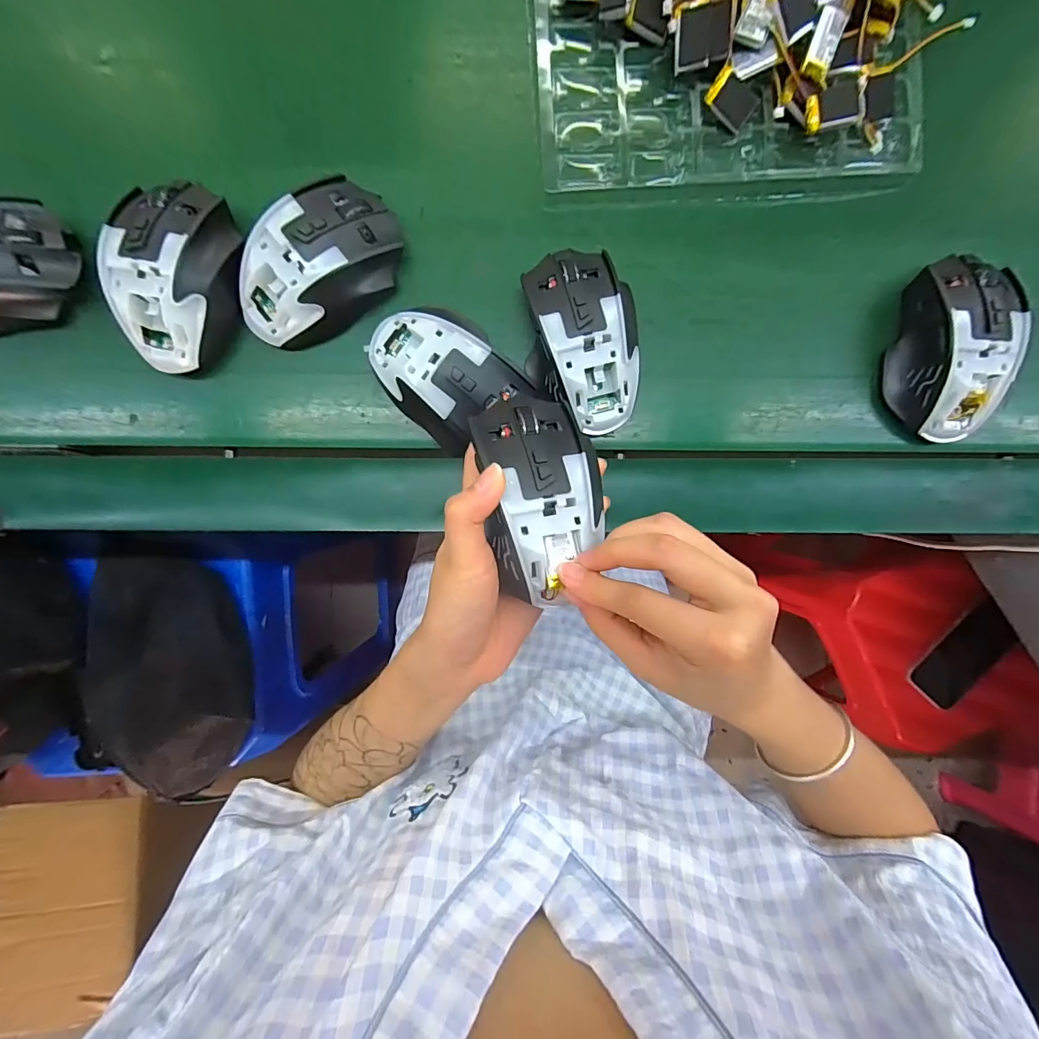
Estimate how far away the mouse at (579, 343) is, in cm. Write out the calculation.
Opposite edges: (574, 249), (591, 436)
Actual size ~ 12.2 cm
Size in the image = sqrt((591 - 574)**2 + (436 - 249)**2) = 188 px
Focal length ~ 440 px
Depth = focal length * actual size / size in the image = 440 * 12.2 / 188 = 28.6 cm
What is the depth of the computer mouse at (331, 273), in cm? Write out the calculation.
Opposite edges: (321, 179), (321, 343)
Actual size ~ 10.5 cm
Size in the image = 343 - 179 = 164 px
Depth = focal length * actual size / size in the image = 440 * 10.5 / 164 = 28.2 cm
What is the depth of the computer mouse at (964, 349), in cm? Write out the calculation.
Opposite edges: (952, 255), (952, 443)
Actual size ~ 12.2 cm
Size in the image = 443 - 255 = 188 px
Depth = focal length * actual size / size in the image = 440 * 12.2 / 188 = 28.6 cm
